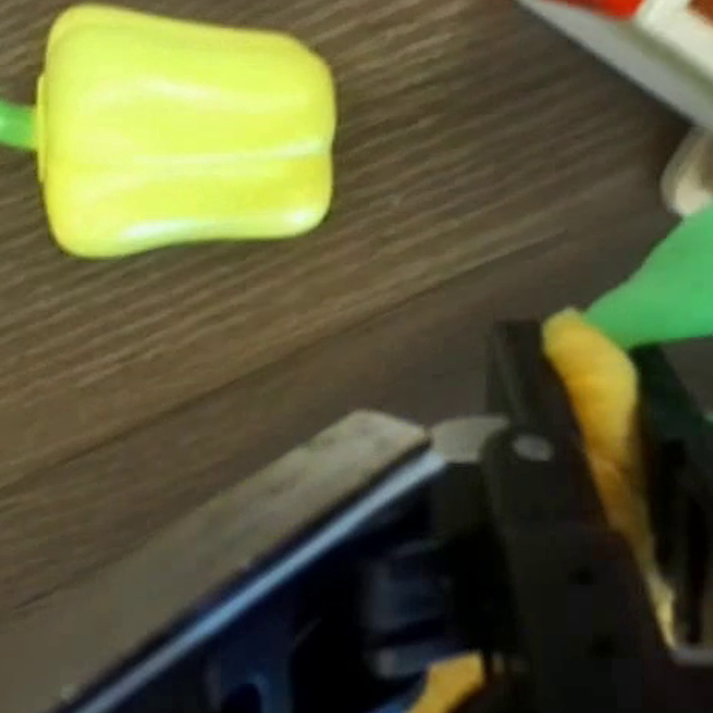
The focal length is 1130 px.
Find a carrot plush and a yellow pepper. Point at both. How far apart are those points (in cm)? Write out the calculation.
Carrot plush: at (599, 393), depth: about 14.7 cm
Yellow pepper: at (184, 133), depth: about 22.1 cm
Gap across the image: about 8.0 cm
Depth gap = 22.1 - 14.7 = 7.4 cm
Straight-line distance = sqrt(gap across the image^2 + depth gap^2) = sqrt(8.0^2 + 7.4^2) = 10.9 cm
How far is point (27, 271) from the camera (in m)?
0.27
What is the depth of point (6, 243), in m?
0.26
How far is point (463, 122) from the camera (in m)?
0.27
